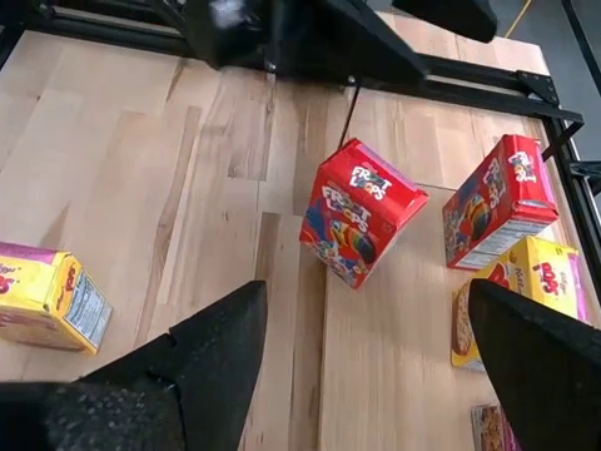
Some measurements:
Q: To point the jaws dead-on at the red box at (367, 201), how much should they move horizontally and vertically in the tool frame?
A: 0.4 in right, 1.0 in down
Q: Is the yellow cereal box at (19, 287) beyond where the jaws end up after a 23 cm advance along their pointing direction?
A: no
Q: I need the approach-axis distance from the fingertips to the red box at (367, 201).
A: 6.8 in
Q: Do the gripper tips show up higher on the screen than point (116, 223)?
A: no
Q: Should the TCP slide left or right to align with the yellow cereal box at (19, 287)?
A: left
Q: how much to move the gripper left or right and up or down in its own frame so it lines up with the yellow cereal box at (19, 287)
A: 8.0 in left, 2.6 in down
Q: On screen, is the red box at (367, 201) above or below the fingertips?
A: above
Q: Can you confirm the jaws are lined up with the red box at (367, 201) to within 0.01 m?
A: no
